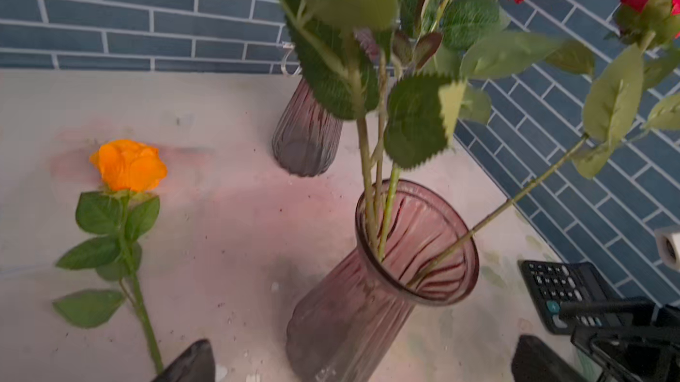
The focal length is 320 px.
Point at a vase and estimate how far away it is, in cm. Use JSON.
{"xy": [306, 138], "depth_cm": 47.3}
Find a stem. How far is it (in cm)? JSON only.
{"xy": [458, 244], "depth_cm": 24.9}
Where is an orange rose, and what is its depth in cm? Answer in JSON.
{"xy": [128, 164], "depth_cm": 36.8}
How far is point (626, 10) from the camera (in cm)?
26.0
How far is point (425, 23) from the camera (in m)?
0.20
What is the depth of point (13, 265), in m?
0.31
